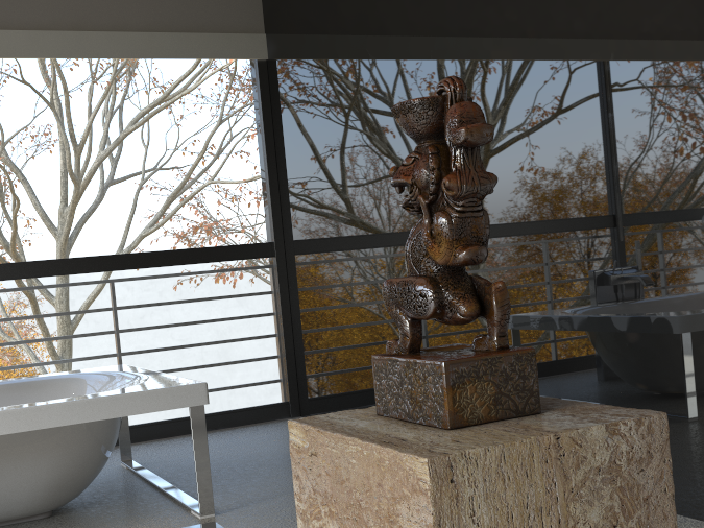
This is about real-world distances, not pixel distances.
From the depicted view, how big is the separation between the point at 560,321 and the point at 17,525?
7.27 ft

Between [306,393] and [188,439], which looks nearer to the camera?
[188,439]

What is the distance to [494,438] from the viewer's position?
2.97 feet

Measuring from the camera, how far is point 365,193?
15.3 feet

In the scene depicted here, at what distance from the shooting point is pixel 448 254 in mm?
1020

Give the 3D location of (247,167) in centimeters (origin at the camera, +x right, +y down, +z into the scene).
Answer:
(-88, -81, 777)

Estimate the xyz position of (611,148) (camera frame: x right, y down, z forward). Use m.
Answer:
(0.85, -0.38, 3.12)

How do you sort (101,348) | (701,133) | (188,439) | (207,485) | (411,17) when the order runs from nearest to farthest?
(701,133), (207,485), (411,17), (188,439), (101,348)

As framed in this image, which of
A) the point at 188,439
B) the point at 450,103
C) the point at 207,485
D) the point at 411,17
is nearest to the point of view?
the point at 450,103

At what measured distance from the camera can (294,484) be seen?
1.12m

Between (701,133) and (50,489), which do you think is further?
(50,489)

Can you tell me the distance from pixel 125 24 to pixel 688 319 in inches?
143

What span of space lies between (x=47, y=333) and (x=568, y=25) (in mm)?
15869

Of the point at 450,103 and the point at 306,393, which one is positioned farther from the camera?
the point at 306,393

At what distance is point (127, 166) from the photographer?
23.3 feet

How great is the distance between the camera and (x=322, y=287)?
5.19m

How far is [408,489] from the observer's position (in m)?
0.87

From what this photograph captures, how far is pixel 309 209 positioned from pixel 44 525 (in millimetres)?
2427

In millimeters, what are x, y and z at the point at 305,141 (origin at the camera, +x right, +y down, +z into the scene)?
(-267, -690, 5245)

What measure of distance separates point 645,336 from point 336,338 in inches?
90.3

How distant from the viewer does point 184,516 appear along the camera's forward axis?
3.44 metres

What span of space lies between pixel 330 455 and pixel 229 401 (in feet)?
20.9

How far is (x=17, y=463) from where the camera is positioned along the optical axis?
332 centimetres
